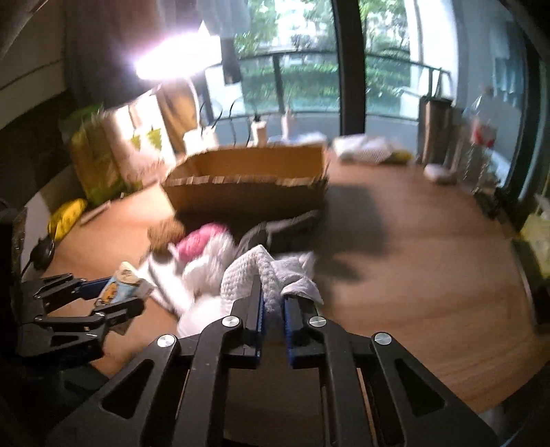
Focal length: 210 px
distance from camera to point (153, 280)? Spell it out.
Twenty-four centimetres

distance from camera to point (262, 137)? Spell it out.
Forty-five centimetres

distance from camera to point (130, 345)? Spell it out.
Seventeen centimetres

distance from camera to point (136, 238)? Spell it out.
Thirty-one centimetres

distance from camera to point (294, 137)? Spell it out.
Fifty centimetres

